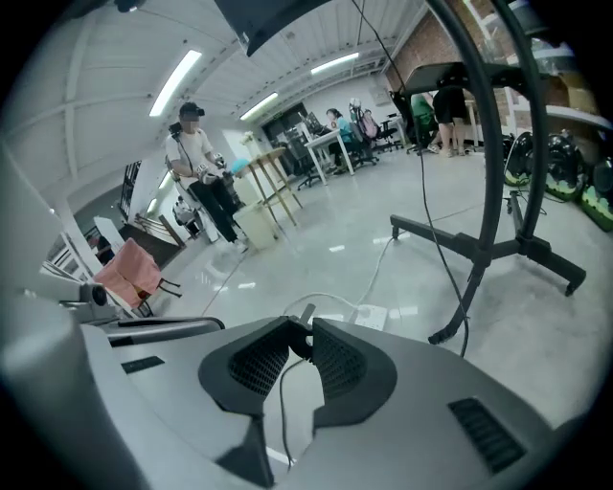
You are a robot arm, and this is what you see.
<question>In this picture, how far from the camera is the point at (179, 289)?</question>
<answer>around 162 cm</answer>
<question>In this picture, how far from the camera is the point at (238, 285)?</question>
<answer>around 100 cm</answer>
<question>In this picture, how far from the camera is the point at (203, 124)?</question>
<answer>around 260 cm</answer>
